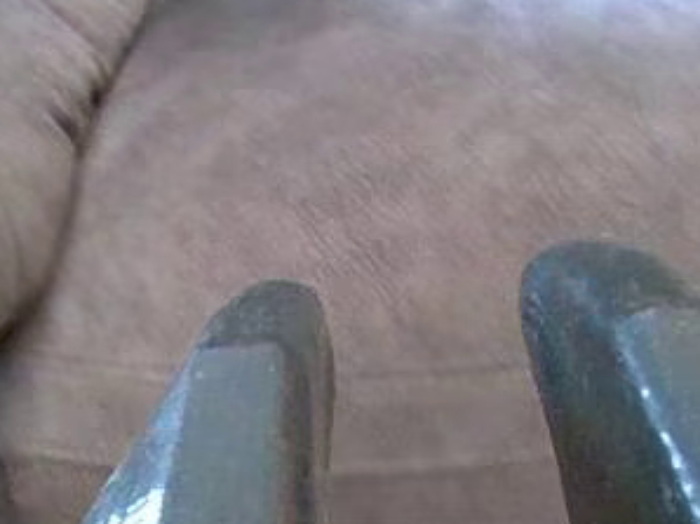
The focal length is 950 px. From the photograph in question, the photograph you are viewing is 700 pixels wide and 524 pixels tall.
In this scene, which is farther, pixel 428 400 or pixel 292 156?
pixel 292 156

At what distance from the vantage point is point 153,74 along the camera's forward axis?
0.539 metres

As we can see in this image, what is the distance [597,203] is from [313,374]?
341mm

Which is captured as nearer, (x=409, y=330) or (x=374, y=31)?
(x=409, y=330)

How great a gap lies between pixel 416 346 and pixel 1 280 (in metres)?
0.165

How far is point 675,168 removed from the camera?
40.3 centimetres

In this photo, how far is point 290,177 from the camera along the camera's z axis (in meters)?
0.426

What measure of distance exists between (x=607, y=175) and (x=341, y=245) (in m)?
0.115

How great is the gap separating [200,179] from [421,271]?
11.4 centimetres

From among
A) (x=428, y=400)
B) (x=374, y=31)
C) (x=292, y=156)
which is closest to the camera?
(x=428, y=400)

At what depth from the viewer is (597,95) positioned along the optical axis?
432mm

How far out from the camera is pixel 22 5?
0.482 meters

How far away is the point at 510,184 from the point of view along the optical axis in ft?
1.335

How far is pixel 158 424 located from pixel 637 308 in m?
0.038

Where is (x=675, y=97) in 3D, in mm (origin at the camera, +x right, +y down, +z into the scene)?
(142, -72, 426)

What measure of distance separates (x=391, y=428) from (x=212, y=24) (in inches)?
11.94

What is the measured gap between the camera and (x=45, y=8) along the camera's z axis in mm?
504

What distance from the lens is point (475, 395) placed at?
0.383 m

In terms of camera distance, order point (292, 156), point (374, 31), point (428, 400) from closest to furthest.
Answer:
point (428, 400) < point (292, 156) < point (374, 31)

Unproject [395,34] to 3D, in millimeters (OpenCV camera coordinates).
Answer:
(22, -117, 500)

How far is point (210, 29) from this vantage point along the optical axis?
57.2 cm

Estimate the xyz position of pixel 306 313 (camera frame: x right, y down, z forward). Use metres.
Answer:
(-0.004, 0.004, 0.082)

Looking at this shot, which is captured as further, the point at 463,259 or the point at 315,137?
the point at 315,137
